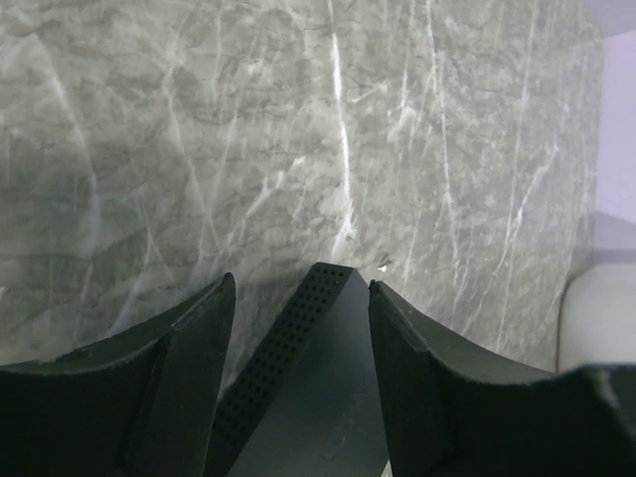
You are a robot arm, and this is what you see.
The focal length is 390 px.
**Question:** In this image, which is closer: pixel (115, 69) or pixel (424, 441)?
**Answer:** Pixel (424, 441)

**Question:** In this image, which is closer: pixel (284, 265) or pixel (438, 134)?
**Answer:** Pixel (284, 265)

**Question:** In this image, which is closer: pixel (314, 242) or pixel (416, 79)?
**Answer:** Pixel (314, 242)

